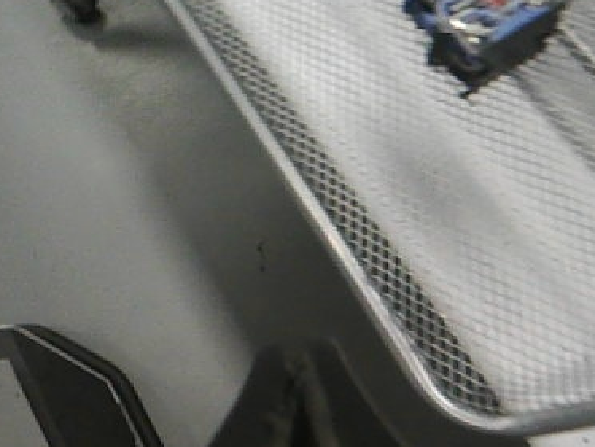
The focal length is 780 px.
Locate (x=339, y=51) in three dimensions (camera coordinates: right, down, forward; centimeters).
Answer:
(1.9, -7.8, 35.3)

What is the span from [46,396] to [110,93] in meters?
0.49

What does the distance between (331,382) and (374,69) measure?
0.27 meters

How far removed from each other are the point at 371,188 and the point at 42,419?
65.5 cm

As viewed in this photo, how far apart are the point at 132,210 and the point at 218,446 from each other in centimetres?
104.8

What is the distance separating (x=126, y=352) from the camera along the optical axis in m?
1.03

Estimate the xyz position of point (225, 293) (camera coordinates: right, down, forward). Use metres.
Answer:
(-0.098, 0.094, 1.060)

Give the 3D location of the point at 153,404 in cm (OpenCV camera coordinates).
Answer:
(-18.4, 23.1, 101.1)

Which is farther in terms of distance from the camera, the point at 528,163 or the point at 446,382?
the point at 528,163

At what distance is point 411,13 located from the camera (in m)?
0.24

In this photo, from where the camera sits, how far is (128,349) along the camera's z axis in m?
1.04

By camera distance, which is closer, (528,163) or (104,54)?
(528,163)

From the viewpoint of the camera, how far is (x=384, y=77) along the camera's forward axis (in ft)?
1.14

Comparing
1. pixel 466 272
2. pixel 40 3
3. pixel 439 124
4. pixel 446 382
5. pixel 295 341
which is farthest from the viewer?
pixel 40 3

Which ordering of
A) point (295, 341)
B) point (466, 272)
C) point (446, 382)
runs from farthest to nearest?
1. point (295, 341)
2. point (466, 272)
3. point (446, 382)

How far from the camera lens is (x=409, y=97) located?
0.34 m

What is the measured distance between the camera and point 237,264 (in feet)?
3.52

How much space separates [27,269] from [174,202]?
21.8 centimetres

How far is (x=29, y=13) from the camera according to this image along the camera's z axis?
4.036 ft

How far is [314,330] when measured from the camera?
1.03 metres

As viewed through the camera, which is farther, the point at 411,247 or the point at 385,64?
the point at 385,64

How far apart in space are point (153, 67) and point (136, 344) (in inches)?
16.73

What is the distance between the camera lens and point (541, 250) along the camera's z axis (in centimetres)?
31.5
